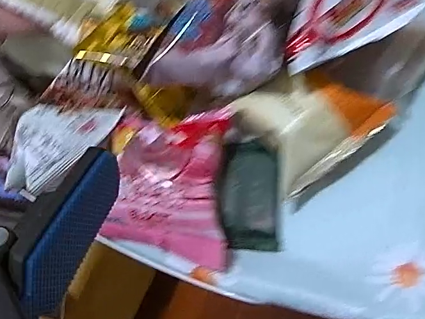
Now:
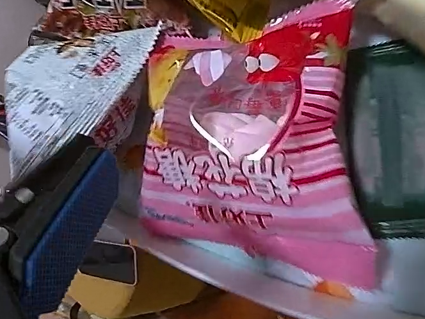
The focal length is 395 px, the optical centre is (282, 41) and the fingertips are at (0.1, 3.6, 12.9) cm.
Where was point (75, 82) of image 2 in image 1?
[69, 133]
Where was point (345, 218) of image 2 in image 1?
[213, 227]
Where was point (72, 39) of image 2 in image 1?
[66, 107]
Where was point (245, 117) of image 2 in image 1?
[163, 164]
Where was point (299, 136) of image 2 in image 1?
[190, 176]
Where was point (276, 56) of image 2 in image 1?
[184, 136]
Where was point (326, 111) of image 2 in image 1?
[206, 167]
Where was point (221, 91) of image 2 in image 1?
[152, 150]
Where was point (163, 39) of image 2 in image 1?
[125, 118]
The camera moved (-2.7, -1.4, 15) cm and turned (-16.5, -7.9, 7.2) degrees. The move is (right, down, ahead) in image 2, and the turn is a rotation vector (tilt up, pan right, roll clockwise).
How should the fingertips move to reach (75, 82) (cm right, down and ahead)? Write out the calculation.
Match in image 1: (69, 133)
Lens distortion: too large to triangulate
Estimated depth ≈ 20.2 cm
Right of the camera ≈ -11.8 cm
Down from the camera ≈ 2.3 cm
Offset = (right, down, depth) - fingertips = (-11.8, 2.3, 20.2) - (0.1, 3.6, 12.9) = (-11.9, -1.3, 7.3) cm
Between the fingers? no
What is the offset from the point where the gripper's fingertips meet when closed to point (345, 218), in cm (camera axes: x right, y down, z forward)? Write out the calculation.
Match in image 1: (213, 227)
Lens distortion: too large to triangulate
Estimated depth ≈ 15.6 cm
Right of the camera ≈ 2.7 cm
Down from the camera ≈ 7.6 cm
Offset = (right, down, depth) - fingertips = (2.7, 7.6, 15.6) - (0.1, 3.6, 12.9) = (2.6, 4.0, 2.7) cm
Between the fingers? no
